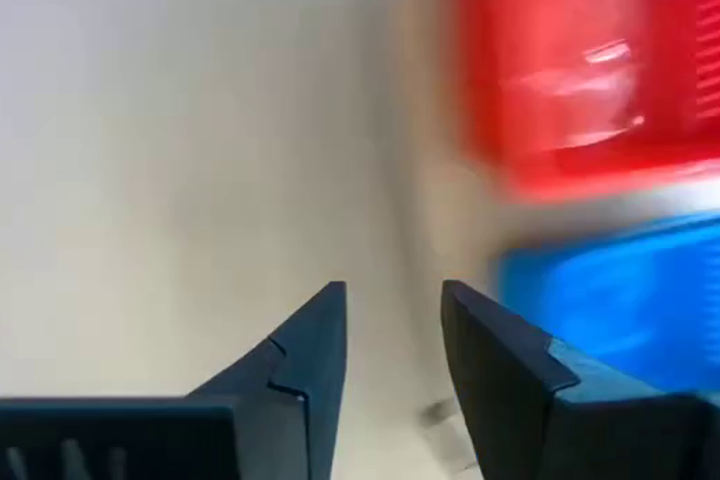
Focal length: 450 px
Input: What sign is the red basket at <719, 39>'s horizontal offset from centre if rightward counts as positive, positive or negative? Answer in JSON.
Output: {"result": "positive"}
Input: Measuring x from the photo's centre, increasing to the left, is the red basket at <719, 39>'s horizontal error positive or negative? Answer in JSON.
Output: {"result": "negative"}
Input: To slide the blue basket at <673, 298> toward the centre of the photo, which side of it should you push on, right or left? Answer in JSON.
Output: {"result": "right"}
